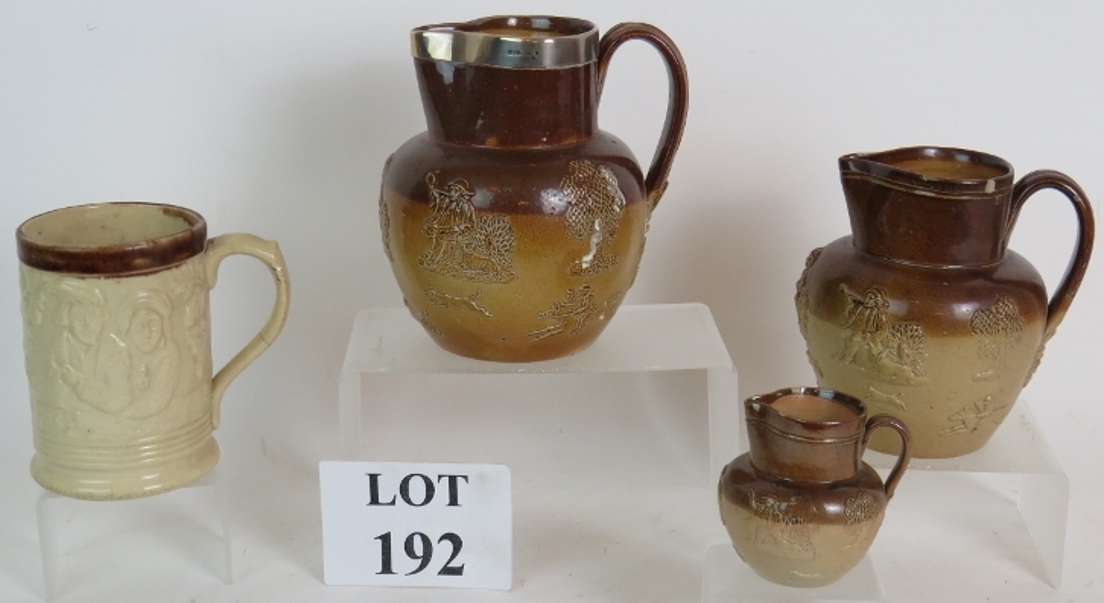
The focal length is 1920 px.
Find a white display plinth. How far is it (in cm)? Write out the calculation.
Pixel: (602, 356)
Opposite edges: (344, 365), (730, 362)
Apparent size = √((730 − 344)² + (365 − 362)²) = 386 px
True size ≈ 20.3 cm
Distance from the camera = focal length × true size / apparent size = 1920 × 20.3 / 386 = 101.0 cm
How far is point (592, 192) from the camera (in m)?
0.940
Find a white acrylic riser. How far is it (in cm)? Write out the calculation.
Pixel: (566, 444)
Opposite edges: (341, 377), (715, 489)
Apparent size = √((715 − 341)² + (489 − 377)²) = 390 px
True size ≈ 21.7 cm
Distance from the camera = focal length × true size / apparent size = 1920 × 21.7 / 390 = 106.8 cm
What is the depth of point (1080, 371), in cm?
113.2
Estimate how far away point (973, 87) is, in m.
1.081
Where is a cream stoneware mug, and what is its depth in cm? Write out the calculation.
Pixel: (128, 345)
Opposite edges: (113, 497), (143, 205)
Apparent size = √((143 − 113)² + (497 − 205)²) = 294 px
True size ≈ 13.9 cm
Distance from the camera = focal length × true size / apparent size = 1920 × 13.9 / 294 = 90.8 cm
